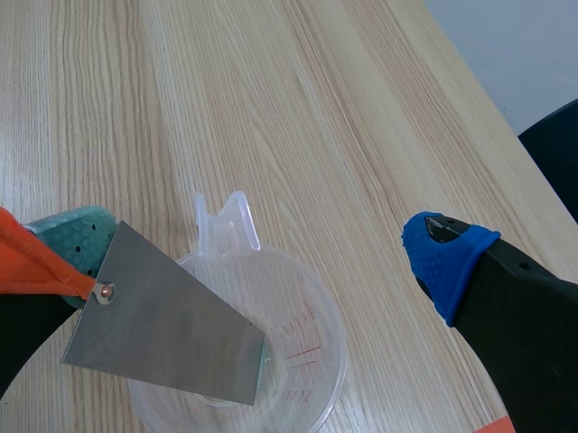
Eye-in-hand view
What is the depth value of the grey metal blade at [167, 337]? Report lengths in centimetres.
14.5 centimetres.
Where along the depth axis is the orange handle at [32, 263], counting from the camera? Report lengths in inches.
3.0 inches.
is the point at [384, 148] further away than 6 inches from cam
Yes.
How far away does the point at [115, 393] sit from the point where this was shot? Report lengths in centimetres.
20.1 centimetres.
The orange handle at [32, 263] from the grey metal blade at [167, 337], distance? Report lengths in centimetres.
7.9 centimetres.
